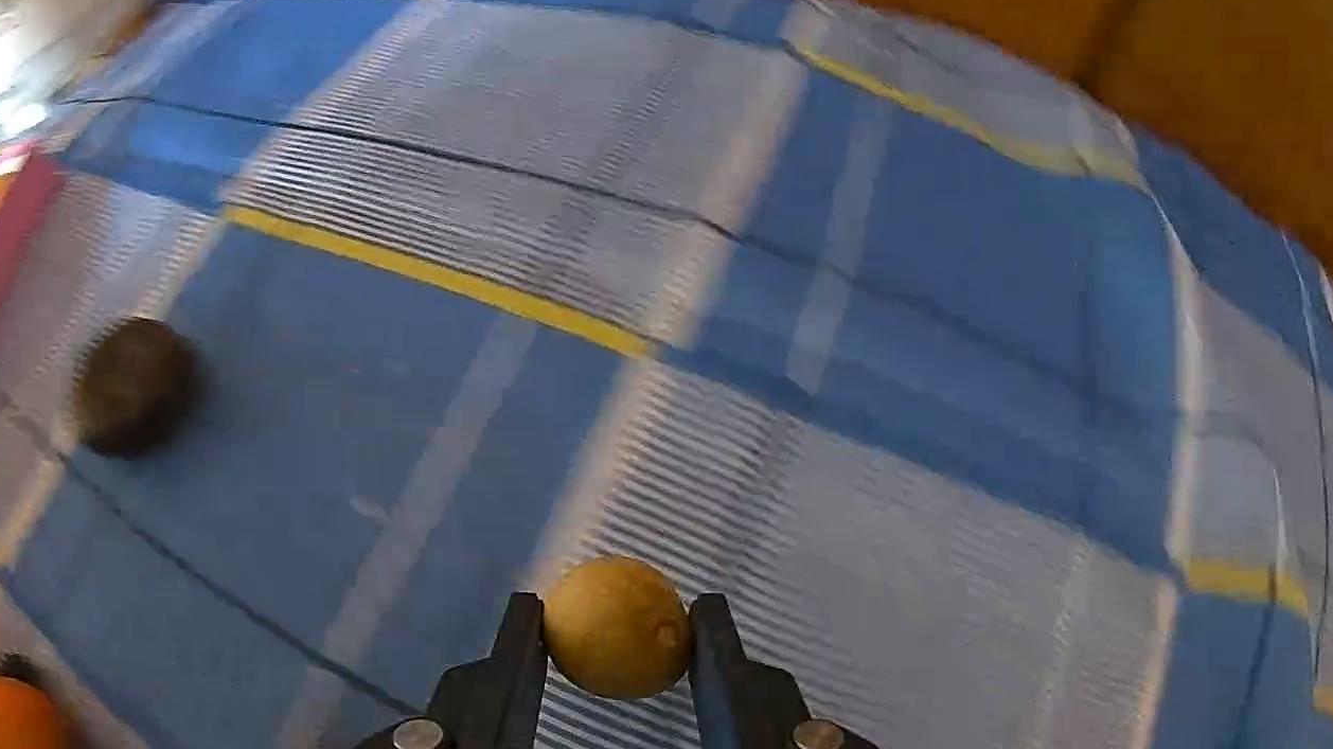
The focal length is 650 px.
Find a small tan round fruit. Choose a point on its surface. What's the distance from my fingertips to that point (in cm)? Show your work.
Where the fingertips would meet: at (621, 617), depth: about 12.9 cm
Small tan round fruit: at (620, 628), depth: about 10.5 cm
Forward = object depth - fingertip depth = 10.5 - 12.9 = -2.4 cm
Right of the fingertips: about 0.0 cm
Down from the fingertips: about -0.5 cm
Distance = sqrt(forward^2 + right^2 + down^2) = sqrt((-2.4)^2 + 0.0^2 + (-0.5)^2) = 2.5 cm
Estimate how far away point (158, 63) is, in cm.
25.8
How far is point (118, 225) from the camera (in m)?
0.203
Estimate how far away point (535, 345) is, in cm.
17.5
